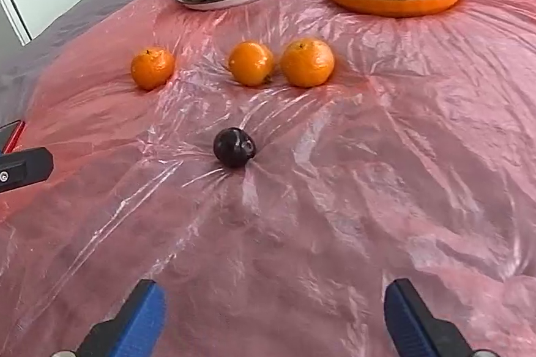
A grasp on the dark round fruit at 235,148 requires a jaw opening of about 29 mm.
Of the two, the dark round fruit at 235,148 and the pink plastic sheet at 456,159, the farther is the dark round fruit.
